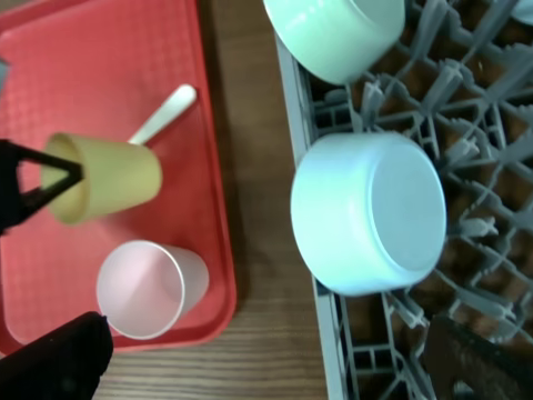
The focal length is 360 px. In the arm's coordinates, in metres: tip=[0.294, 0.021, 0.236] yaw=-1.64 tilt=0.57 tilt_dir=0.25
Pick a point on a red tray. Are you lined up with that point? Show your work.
Red tray: at (101, 55)
Spot straight below the gripper: (307, 276)
Gap right in the picture ≈ -0.243 m
Gap up in the picture ≈ 0.232 m
Picture right, in the arm's axes = (cos(yaw), sin(yaw)) = (cos(-1.64), sin(-1.64)) = (-0.069, -0.998)
Picture up, in the arm's axes = (-sin(yaw), cos(yaw)) = (0.998, -0.069)
Move = gap right × picture right + gap up × picture up = -0.243 × (-0.069, -0.998) + 0.232 × (0.998, -0.069) = (0.248, 0.227) m
Target = tip + move = (0.294, 0.021) + (0.248, 0.227) = (0.542, 0.248) m
Length of the move = √(0.248² + 0.227²) = 0.336 m
Lined up (within 0.02 m)? 0.336 ≥ 0.02, so no
